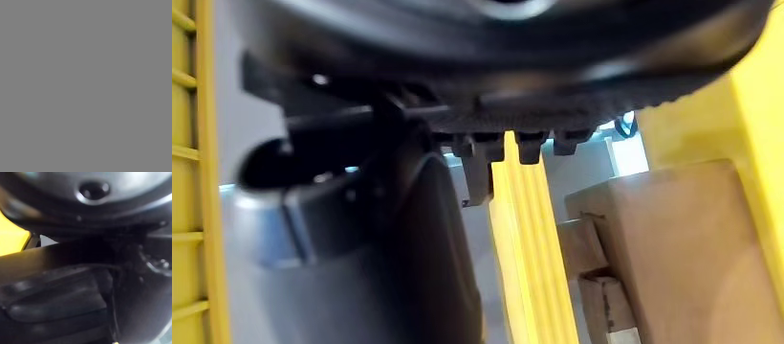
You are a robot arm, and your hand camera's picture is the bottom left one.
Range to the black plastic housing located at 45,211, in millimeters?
roughly 51 millimeters
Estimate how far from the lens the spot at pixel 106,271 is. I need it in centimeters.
roughly 6.0 centimeters
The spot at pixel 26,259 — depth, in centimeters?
roughly 6.3 centimeters
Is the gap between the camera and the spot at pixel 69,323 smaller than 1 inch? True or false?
false
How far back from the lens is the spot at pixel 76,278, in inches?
roughly 2.5 inches
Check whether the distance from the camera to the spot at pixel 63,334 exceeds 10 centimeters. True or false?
false
